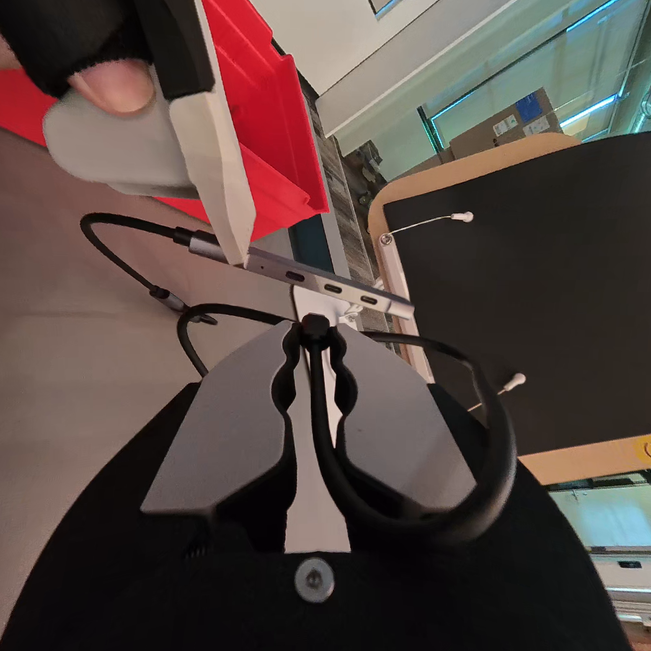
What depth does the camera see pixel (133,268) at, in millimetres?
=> Pixel (133,268) sits about 260 mm away.
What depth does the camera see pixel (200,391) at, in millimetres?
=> Pixel (200,391) sits about 92 mm away.
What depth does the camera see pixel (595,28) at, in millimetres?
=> Pixel (595,28) sits about 3451 mm away.
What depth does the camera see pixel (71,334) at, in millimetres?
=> Pixel (71,334) sits about 208 mm away.
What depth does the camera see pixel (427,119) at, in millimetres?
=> Pixel (427,119) sits about 3959 mm away.
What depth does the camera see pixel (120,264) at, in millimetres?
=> Pixel (120,264) sits about 228 mm away.
